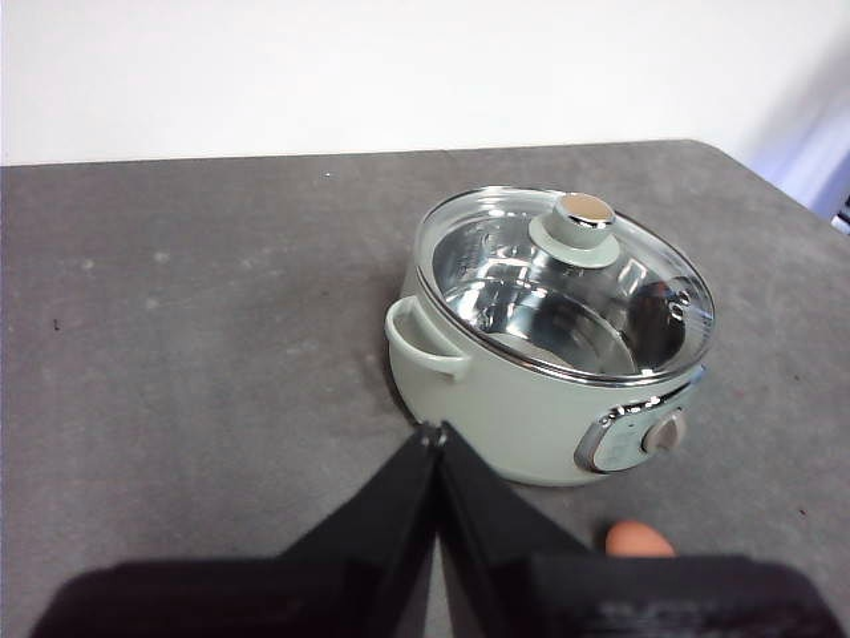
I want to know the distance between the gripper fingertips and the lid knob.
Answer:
Measured from the fingertips, the lid knob is 32.1 cm away.
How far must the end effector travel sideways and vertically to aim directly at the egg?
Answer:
Relative to where the gripper currently aims, the egg lies 13.6 cm right and 21.8 cm down.
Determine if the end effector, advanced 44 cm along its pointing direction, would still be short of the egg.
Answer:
no
